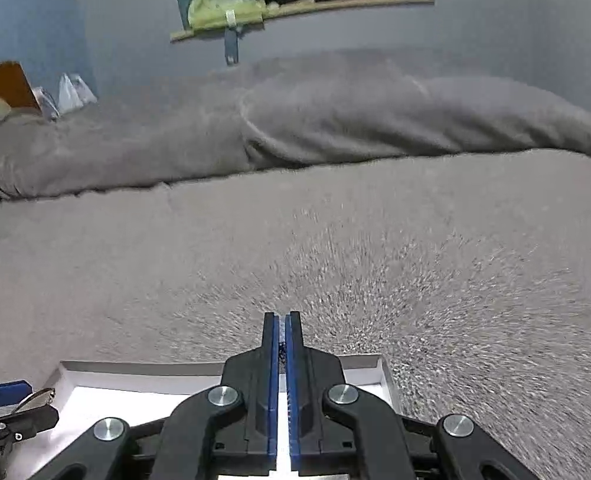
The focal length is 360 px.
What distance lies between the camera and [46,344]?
0.355 meters

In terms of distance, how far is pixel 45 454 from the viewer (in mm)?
219

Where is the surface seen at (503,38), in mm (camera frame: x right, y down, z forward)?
(1313, -1239, 1733)

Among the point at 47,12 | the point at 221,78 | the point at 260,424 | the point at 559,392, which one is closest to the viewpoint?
the point at 260,424

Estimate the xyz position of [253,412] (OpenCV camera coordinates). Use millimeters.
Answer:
(-10, 41, 79)

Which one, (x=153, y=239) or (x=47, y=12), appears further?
(x=47, y=12)

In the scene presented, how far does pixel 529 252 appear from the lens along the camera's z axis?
0.340 m

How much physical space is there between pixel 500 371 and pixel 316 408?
0.742 ft

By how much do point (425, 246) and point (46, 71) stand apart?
2255 mm

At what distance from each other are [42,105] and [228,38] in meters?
1.154

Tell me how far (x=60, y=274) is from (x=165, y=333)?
0.933ft

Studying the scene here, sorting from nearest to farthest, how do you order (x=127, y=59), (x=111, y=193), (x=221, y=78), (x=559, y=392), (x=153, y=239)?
(x=559, y=392) → (x=153, y=239) → (x=111, y=193) → (x=221, y=78) → (x=127, y=59)

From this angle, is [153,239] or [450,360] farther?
[153,239]

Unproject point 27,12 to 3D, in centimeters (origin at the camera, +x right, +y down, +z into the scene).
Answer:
(-155.2, -134.0, 137.3)

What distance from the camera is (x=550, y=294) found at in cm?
28.3

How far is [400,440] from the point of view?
65 mm

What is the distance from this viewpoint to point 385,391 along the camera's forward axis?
23.9 cm

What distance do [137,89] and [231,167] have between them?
857 millimetres

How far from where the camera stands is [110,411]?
26.5 centimetres

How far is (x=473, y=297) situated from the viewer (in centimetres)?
30.9

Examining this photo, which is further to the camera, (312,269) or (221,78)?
(221,78)

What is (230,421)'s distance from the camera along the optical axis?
75 millimetres

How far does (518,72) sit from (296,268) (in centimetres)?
230.5
